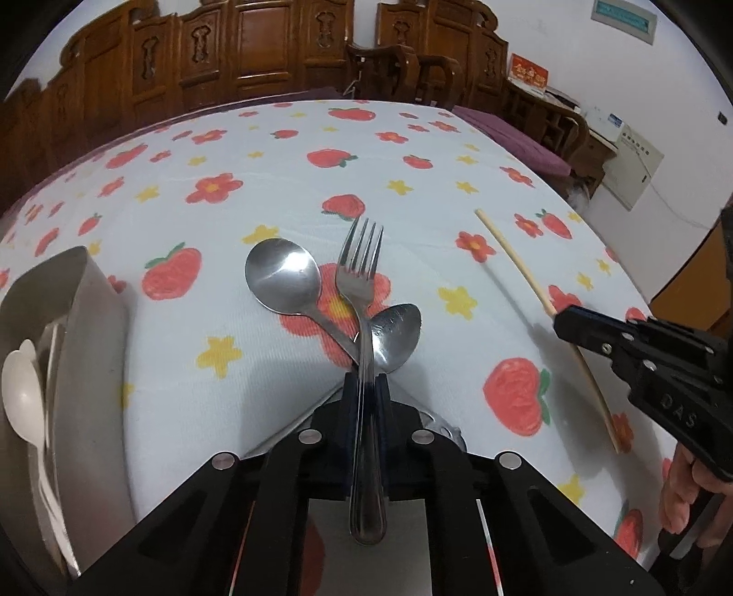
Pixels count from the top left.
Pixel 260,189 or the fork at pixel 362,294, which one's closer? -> The fork at pixel 362,294 is closer.
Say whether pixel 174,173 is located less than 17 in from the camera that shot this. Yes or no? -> Yes
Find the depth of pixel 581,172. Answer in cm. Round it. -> That's 101 cm.
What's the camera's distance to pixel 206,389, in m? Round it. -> Roughly 0.12 m.
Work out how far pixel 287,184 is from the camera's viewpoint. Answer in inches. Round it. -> That's 9 in.
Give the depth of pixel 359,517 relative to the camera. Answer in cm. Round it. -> It's 9 cm away.
